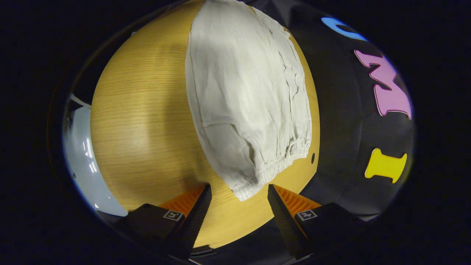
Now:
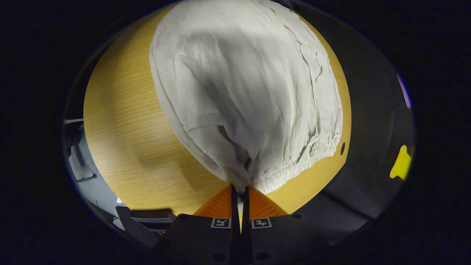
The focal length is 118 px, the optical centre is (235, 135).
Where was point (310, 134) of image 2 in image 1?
[290, 139]
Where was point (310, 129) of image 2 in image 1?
[290, 134]
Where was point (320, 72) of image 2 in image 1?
[297, 91]
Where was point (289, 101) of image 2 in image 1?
[277, 112]
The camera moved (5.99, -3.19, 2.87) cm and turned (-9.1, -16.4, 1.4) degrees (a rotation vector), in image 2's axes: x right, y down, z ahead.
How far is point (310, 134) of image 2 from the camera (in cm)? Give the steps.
Match in image 1: (290, 139)
Lens distortion: too large to triangulate
Depth: about 17.8 cm
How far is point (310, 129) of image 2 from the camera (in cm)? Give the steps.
Match in image 1: (290, 134)
Lens distortion: too large to triangulate
Depth: about 17.6 cm
